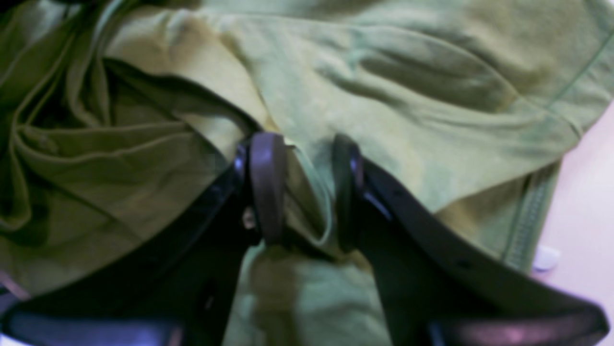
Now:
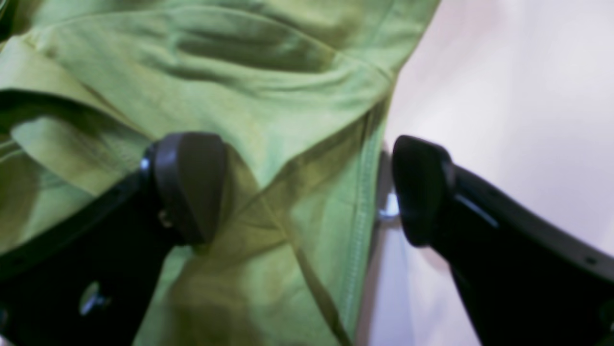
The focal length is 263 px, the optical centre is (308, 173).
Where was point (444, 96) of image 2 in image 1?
out of view
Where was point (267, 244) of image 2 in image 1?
hidden
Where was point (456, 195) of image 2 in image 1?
on the gripper
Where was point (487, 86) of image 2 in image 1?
out of view
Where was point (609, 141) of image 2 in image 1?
out of view
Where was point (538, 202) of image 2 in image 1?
out of view
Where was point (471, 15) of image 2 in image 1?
out of view
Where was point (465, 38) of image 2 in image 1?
out of view
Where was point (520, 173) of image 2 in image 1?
out of view
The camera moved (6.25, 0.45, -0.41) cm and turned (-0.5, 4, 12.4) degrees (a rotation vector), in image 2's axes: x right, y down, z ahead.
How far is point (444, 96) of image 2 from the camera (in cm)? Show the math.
Same point in image 1: out of view, so can't triangulate
Estimated depth ≈ 11.8 cm
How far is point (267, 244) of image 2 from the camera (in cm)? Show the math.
Same point in image 1: hidden, so can't triangulate
Estimated depth ≈ 9.6 cm
